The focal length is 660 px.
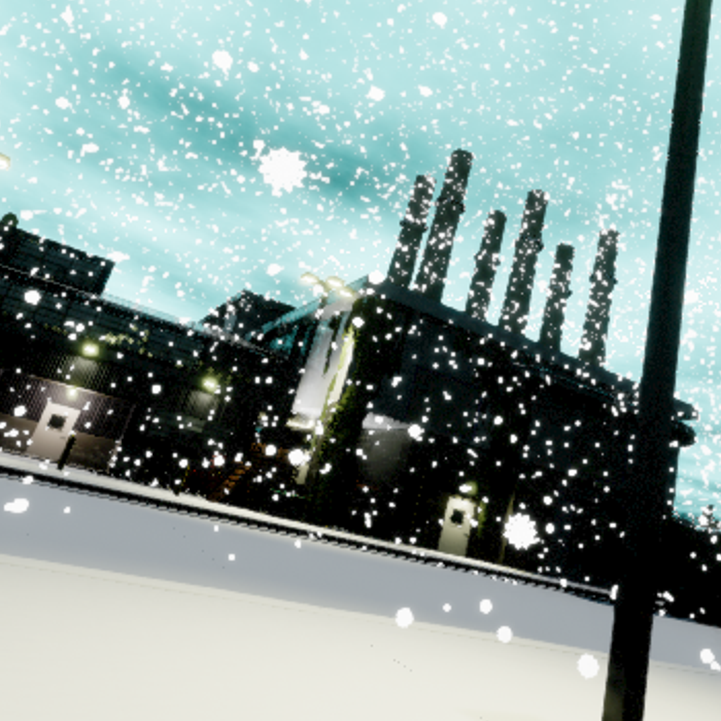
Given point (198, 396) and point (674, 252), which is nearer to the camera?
point (674, 252)

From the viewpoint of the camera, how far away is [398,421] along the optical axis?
1213 inches

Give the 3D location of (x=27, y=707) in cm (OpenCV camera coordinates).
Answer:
(-148, 155, 364)

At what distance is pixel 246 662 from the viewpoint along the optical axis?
5.30 m

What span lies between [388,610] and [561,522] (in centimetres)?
2539

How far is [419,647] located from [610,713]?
3.24m

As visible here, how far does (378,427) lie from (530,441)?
7832mm

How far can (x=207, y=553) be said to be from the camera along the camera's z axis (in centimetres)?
1390

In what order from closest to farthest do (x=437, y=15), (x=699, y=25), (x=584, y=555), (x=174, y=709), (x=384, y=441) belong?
(x=174, y=709)
(x=699, y=25)
(x=437, y=15)
(x=584, y=555)
(x=384, y=441)

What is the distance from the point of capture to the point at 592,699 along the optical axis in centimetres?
656

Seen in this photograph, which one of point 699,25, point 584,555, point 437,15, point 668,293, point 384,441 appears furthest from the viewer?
point 384,441

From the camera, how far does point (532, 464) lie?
109ft

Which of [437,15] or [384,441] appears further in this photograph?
[384,441]

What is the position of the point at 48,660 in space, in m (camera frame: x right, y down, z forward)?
(-1.71, 1.65, 4.44)

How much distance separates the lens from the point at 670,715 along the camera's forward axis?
663 centimetres

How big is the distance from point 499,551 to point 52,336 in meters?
23.7

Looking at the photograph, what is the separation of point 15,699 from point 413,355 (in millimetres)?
28431

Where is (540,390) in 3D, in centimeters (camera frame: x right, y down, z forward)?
(917, 145, 3269)

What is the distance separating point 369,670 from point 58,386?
3415 centimetres

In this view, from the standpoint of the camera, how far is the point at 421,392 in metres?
31.9

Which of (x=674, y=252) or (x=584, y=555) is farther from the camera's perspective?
(x=584, y=555)

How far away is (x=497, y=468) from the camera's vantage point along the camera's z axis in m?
32.9

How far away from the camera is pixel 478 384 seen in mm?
33003
